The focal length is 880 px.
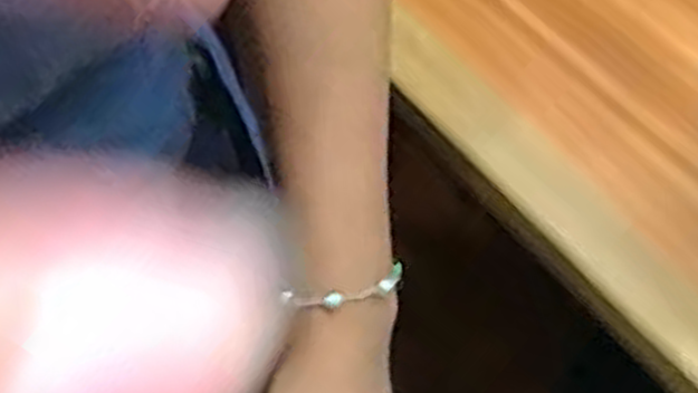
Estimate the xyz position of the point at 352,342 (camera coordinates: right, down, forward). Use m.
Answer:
(0.002, 0.063, 0.383)

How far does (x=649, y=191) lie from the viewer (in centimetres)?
42.3

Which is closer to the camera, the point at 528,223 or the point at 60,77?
the point at 60,77

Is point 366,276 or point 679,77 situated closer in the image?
point 366,276

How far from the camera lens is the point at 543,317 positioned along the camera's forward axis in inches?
42.25

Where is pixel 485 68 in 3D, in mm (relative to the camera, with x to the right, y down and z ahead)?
(75, -70, 483)

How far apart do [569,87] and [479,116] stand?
54 millimetres

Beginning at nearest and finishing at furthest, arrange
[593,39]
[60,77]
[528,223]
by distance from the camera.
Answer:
1. [60,77]
2. [528,223]
3. [593,39]

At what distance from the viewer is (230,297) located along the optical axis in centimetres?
49.7

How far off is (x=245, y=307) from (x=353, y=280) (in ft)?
0.432

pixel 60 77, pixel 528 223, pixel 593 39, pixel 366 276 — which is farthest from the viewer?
pixel 593 39

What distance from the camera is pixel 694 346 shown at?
36.9 cm

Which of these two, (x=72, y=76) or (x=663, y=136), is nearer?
(x=72, y=76)

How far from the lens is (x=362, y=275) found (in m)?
0.379

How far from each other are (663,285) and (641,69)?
13.6 centimetres

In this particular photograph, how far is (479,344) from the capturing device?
114.5 centimetres

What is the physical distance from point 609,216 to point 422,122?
0.112m

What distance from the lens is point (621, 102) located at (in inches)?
18.00

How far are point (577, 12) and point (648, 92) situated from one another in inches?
2.76

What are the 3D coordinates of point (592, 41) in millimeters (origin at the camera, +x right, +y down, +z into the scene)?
(135, -86, 485)

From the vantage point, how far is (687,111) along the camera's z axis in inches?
17.65

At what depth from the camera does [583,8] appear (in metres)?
0.505

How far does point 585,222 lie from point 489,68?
11.4 cm
